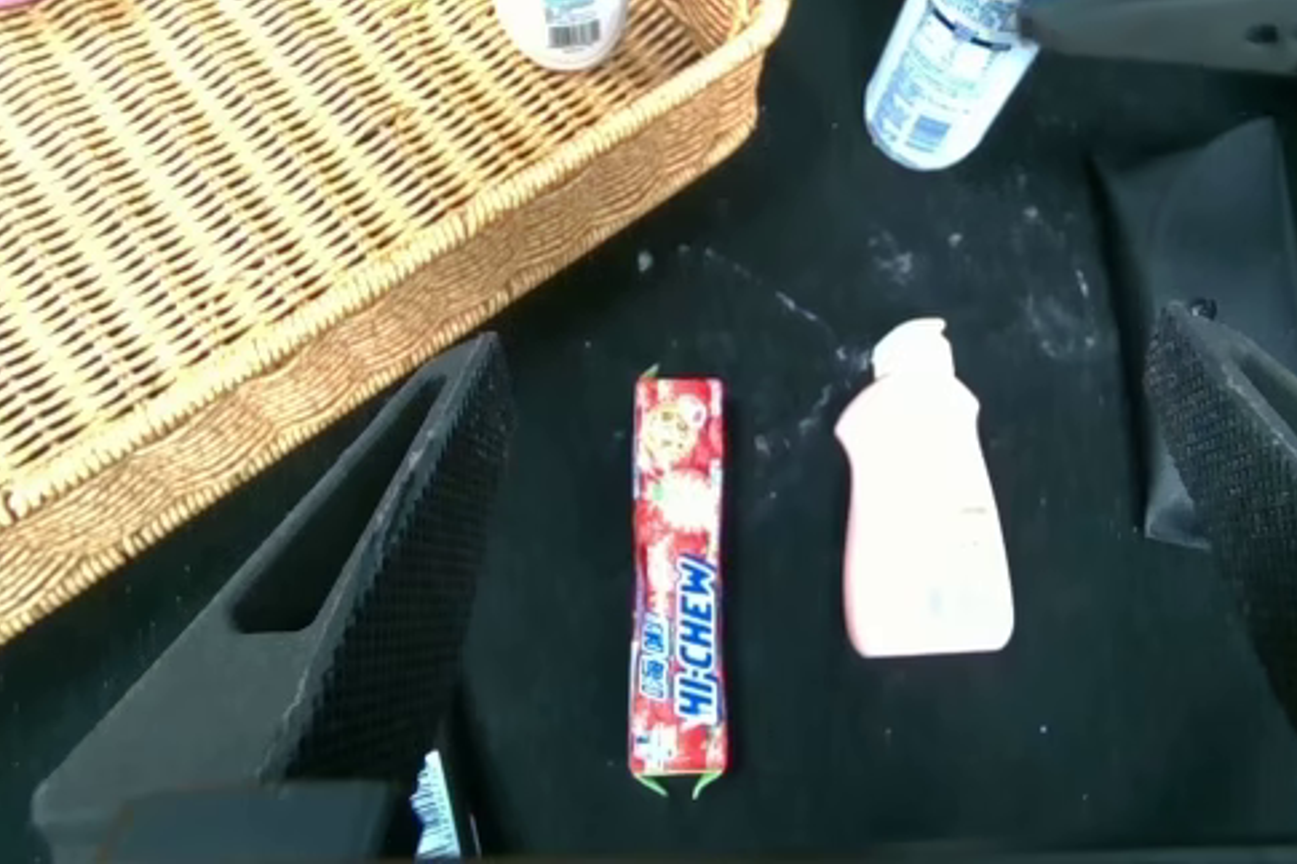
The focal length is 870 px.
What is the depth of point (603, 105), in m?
0.340
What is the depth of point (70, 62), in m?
0.311
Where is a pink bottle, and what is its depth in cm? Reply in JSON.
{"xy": [929, 504], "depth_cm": 28.5}
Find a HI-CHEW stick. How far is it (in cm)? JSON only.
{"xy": [677, 581], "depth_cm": 27.5}
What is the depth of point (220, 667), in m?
0.071
